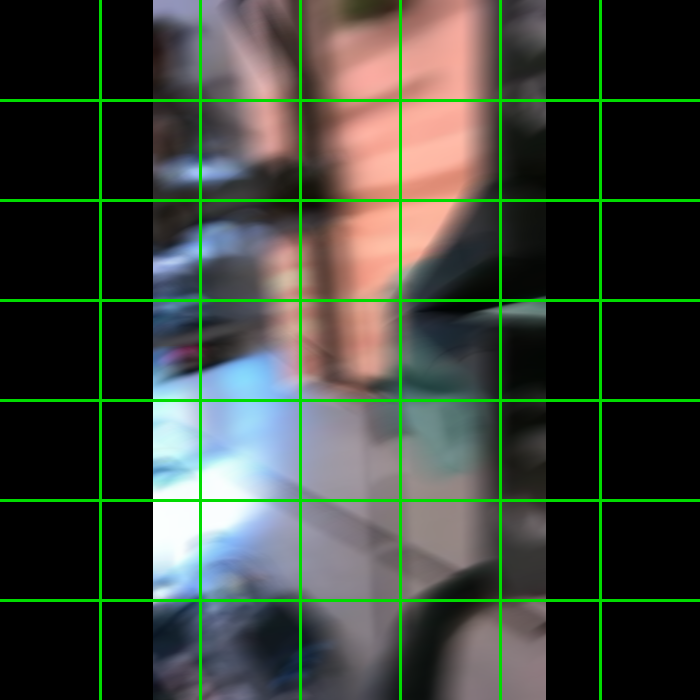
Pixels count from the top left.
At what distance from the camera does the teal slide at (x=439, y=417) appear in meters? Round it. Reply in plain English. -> 0.4 m, roughly.
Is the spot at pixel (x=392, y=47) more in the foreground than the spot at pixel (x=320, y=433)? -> Yes.
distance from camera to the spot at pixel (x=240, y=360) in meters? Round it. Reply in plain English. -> About 2.6 m from the camera.
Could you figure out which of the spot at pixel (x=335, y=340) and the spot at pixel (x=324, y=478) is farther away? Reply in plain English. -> The spot at pixel (x=324, y=478) is farther.
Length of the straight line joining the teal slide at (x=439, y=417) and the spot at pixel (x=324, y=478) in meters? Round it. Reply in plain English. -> Somewhere around 2.1 m.
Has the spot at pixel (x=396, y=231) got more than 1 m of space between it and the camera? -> No.
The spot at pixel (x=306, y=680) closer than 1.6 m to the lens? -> No.
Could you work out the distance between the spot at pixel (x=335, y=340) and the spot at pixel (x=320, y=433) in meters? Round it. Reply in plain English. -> They're about 1.6 m apart.
